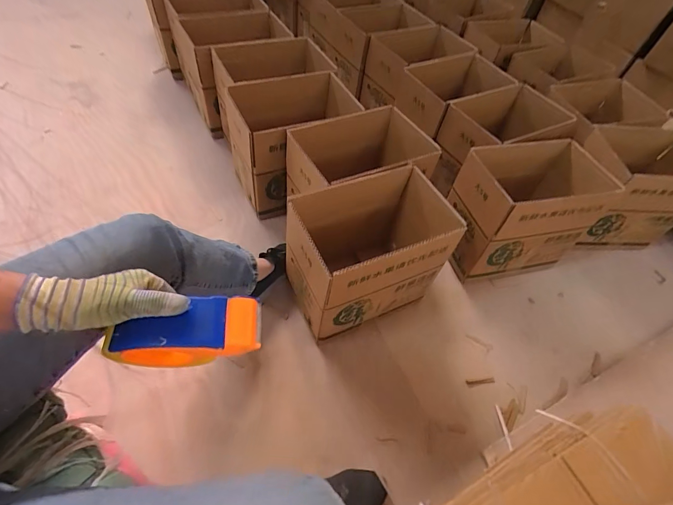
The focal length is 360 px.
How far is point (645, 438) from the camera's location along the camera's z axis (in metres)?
0.584

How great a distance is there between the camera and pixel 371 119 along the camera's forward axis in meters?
0.909

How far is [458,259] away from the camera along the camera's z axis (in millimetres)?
970

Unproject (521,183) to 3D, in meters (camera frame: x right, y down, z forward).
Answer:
(0.528, -0.197, 1.028)

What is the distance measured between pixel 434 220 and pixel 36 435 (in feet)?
2.428

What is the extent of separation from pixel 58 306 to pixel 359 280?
1.479 feet

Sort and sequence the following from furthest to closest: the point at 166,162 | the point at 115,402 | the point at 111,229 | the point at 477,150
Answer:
the point at 166,162 > the point at 477,150 > the point at 115,402 > the point at 111,229

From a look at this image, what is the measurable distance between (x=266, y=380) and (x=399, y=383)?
305mm

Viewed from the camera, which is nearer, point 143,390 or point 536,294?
point 143,390

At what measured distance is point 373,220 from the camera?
34.67 inches

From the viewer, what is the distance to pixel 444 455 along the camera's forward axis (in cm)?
74.7

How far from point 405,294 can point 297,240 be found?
296 mm

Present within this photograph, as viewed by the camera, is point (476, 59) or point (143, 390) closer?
point (143, 390)

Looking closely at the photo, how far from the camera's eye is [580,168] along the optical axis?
0.967m

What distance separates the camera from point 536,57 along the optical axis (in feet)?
3.693

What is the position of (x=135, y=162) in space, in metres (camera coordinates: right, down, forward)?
(-0.760, -0.340, 1.361)

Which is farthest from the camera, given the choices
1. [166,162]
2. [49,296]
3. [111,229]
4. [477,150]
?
[166,162]

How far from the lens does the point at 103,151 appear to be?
1.395 metres

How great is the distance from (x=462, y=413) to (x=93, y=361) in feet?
2.721

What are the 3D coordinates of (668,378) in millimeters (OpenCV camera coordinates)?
(823, 311, 893)

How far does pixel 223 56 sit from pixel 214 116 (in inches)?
10.98

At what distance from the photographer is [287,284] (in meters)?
0.939
